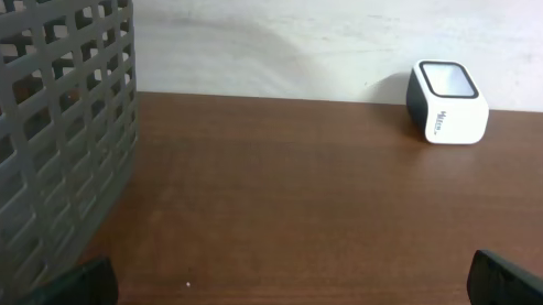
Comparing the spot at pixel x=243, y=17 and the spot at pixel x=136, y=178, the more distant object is the spot at pixel x=243, y=17.
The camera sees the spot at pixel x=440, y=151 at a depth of 0.493 meters.
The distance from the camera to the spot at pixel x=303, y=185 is 0.416 meters.
